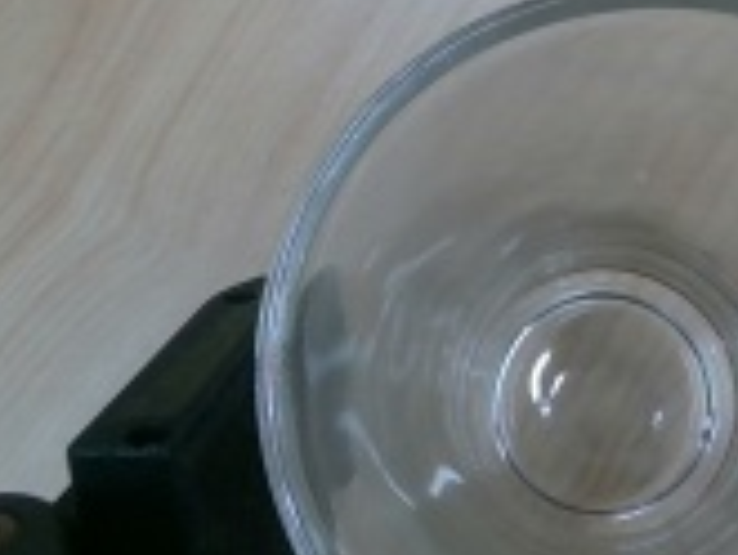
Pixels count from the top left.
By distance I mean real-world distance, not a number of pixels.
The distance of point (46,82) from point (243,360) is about 17 centimeters.
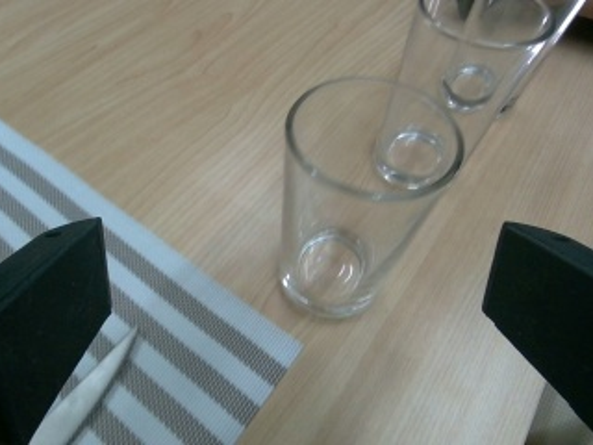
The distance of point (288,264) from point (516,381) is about 13 centimeters.
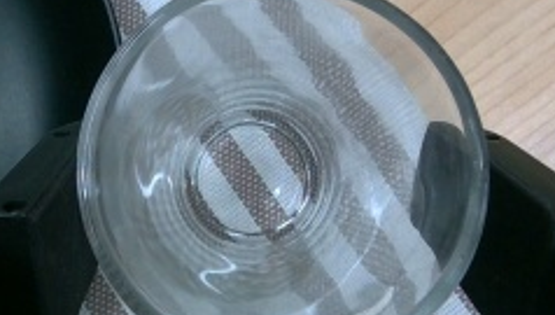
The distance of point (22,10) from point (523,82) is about 19 centimeters.
